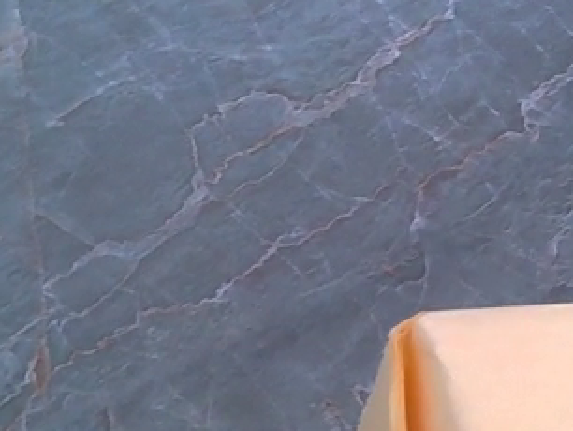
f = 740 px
the tabletop at pixel (259,105) range from camera:
19.7 centimetres.
larger camera distance the point at (29,44) or the point at (182,343):
The point at (29,44).
more remote of the point at (517,413) and the point at (212,87):
The point at (212,87).
sensor-to-point at (334,253) distance:
18.2 centimetres.
camera-to-point at (532,282) distance:
18.6 centimetres.
camera depth of the point at (401,175):
19.4 centimetres.
est. distance the tabletop at pixel (259,105) to the point at (182,343):
6.6 centimetres.
